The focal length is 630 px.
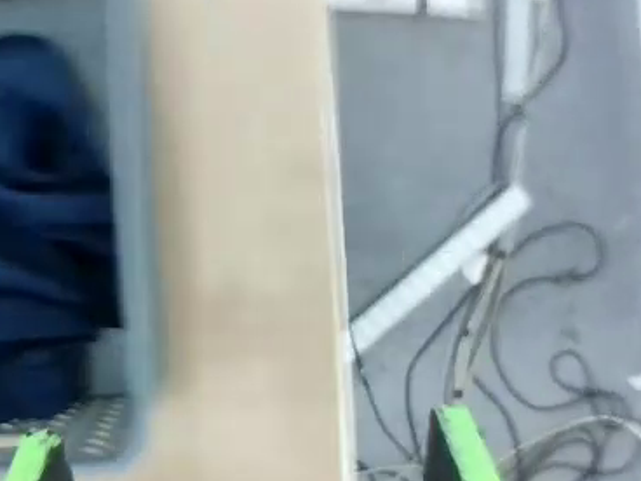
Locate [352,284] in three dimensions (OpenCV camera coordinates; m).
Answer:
(0.068, 0.092, 1.332)

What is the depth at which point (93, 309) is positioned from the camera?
342 mm

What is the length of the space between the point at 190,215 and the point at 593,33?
132.5cm

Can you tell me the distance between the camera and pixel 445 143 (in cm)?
134.8

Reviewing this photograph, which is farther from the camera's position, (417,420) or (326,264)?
(417,420)

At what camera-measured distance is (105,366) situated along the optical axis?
1.261 ft

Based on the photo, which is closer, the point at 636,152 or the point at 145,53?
the point at 145,53

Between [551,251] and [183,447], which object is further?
[551,251]

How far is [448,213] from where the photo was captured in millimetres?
1348

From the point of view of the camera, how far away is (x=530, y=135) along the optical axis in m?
1.366

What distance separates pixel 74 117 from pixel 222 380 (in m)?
0.190

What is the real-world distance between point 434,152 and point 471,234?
7.51 inches

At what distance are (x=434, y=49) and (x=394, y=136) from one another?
22.1 cm

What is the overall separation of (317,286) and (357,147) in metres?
0.955

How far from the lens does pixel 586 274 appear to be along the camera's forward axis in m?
1.376

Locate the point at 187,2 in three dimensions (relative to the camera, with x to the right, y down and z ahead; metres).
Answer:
(-0.086, -0.161, 0.400)

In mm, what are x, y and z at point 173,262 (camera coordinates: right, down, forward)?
(-94, 13, 398)

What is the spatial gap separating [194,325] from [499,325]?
1.075 meters

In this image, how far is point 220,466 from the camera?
0.401m

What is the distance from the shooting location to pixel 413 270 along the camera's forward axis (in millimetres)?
1328

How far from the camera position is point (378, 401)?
1.332 meters
